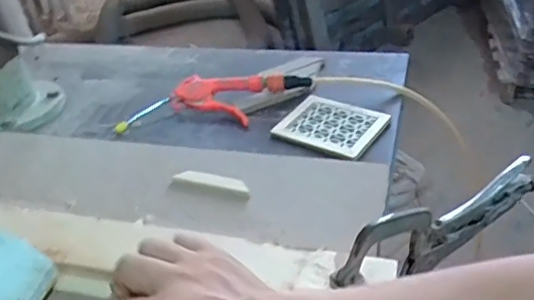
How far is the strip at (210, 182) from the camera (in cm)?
63.7
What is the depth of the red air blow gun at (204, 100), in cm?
78.4
